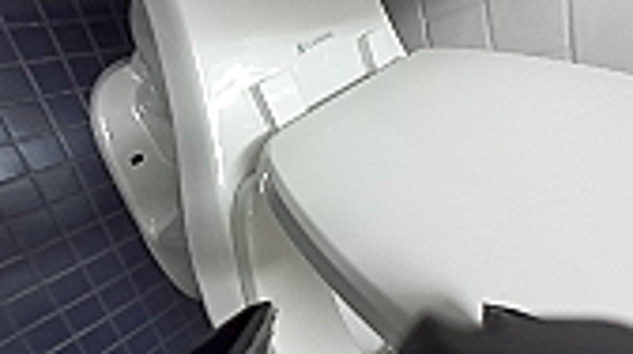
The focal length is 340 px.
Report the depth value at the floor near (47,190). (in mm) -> 516 mm.
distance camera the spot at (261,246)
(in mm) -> Its depth is about 262 mm.
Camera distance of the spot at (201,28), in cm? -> Depth: 24.2 cm.
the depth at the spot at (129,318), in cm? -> It's about 58.8 cm away.
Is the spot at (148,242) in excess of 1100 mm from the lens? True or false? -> false
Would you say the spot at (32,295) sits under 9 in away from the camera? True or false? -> false
